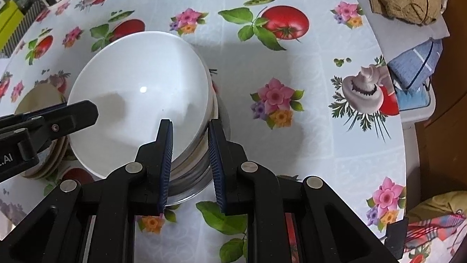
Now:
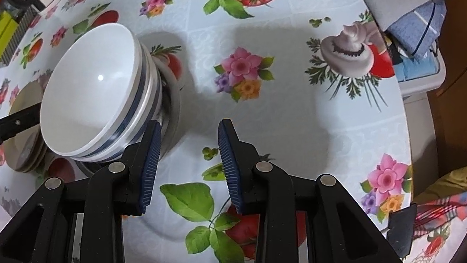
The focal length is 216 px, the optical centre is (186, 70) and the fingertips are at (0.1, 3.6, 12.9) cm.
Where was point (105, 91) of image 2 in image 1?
[141, 105]
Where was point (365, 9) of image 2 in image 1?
[380, 54]
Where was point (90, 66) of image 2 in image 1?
[128, 74]
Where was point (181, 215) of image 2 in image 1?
[216, 229]
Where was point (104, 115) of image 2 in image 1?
[138, 132]
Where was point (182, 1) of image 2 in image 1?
[215, 23]
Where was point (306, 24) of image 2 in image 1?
[331, 62]
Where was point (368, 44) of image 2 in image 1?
[380, 85]
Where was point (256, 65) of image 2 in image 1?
[289, 96]
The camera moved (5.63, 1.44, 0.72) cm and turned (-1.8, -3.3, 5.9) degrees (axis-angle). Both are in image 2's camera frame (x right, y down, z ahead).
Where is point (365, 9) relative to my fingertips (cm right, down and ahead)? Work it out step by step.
In image 1: (380, 54)
Lens distortion: too large to triangulate
Depth ≈ 16.6 cm
Right of the camera ≈ 19.2 cm
Down from the camera ≈ -6.4 cm
Offset = (right, down, depth) - fingertips = (19.2, -6.4, 16.6) - (0.1, 3.6, 12.9) = (19.1, -10.0, 3.7) cm
Would the fingertips close on that exact spot? no
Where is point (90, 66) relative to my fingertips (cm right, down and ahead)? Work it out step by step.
In image 1: (128, 74)
Lens distortion: too large to triangulate
Depth ≈ 18.7 cm
Right of the camera ≈ -9.0 cm
Down from the camera ≈ -0.3 cm
Offset = (right, down, depth) - fingertips = (-9.0, -0.3, 18.7) - (0.1, 3.6, 12.9) = (-9.1, -3.9, 5.8) cm
Would the fingertips close on that exact spot? no
